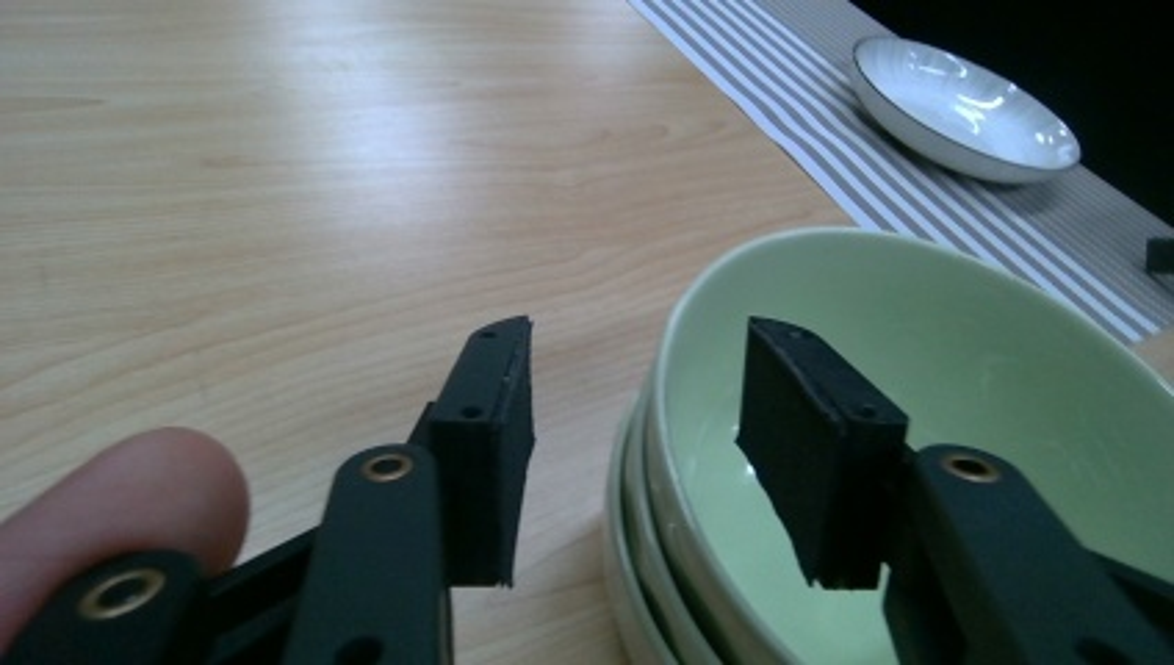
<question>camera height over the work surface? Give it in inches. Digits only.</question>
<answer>7.5</answer>
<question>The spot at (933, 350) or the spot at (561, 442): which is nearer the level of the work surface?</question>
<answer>spot at (561, 442)</answer>
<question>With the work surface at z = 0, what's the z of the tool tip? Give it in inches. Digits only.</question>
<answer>4.1</answer>
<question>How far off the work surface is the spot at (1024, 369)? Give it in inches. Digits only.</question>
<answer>3.2</answer>
